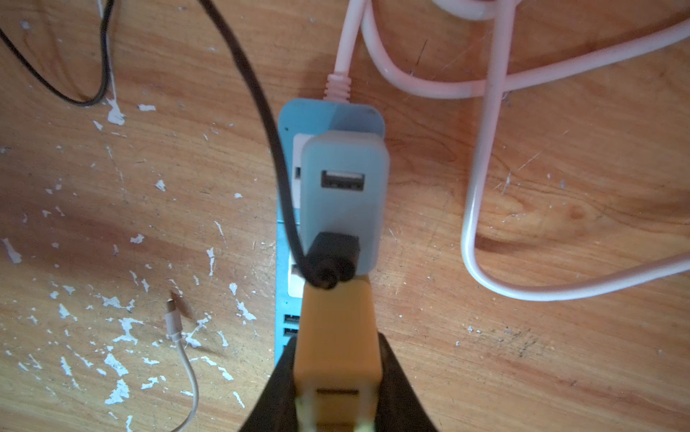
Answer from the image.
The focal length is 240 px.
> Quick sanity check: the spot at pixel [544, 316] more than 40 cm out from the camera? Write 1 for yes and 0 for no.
0
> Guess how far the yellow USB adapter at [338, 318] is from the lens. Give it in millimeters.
around 77 mm
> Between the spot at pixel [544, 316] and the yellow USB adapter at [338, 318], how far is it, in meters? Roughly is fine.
around 0.17 m
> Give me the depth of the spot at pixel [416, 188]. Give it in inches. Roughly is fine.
around 6 in
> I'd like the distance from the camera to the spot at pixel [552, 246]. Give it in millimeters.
around 152 mm
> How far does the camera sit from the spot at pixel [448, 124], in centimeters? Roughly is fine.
around 13 cm
